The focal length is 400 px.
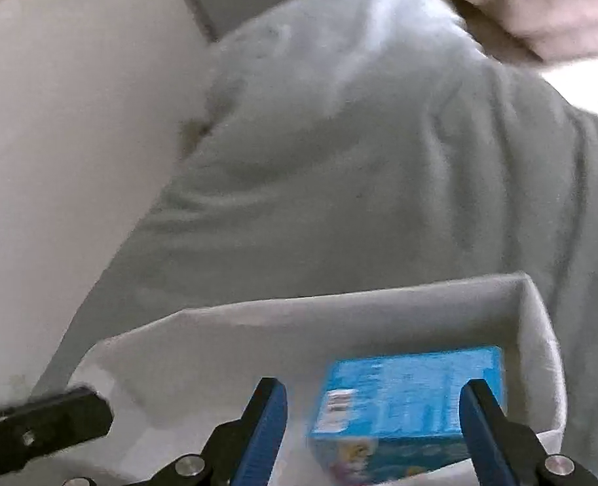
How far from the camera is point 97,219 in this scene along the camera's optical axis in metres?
0.768

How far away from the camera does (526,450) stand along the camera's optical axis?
0.071 metres

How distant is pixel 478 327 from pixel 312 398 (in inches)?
5.17

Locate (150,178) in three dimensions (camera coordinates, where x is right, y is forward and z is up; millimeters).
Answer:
(-366, 939, 161)

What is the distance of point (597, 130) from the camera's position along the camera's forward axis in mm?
291

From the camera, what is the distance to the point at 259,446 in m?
0.091

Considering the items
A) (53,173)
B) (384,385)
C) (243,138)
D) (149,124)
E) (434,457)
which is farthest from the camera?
(149,124)

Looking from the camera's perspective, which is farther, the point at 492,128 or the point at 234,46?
the point at 234,46

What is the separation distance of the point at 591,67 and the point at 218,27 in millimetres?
1141

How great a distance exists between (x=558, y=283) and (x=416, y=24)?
0.508 m

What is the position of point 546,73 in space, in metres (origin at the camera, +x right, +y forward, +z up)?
(0.469, 0.646, 0.356)

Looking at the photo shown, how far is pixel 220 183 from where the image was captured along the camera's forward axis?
463 mm

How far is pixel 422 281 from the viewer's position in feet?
1.046

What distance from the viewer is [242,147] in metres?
0.468

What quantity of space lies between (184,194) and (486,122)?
13.46 inches

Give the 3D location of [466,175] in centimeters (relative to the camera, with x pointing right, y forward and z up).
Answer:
(14.6, 33.7, 6.3)

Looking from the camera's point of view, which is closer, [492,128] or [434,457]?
[434,457]

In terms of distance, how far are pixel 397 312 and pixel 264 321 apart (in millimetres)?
93

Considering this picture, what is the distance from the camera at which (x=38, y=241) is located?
0.625 meters

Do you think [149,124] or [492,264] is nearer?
[492,264]

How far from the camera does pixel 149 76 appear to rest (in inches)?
38.64

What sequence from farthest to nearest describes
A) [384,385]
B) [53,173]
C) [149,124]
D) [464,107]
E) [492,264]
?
[149,124] > [53,173] > [464,107] > [492,264] > [384,385]

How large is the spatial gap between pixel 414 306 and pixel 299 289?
164 mm
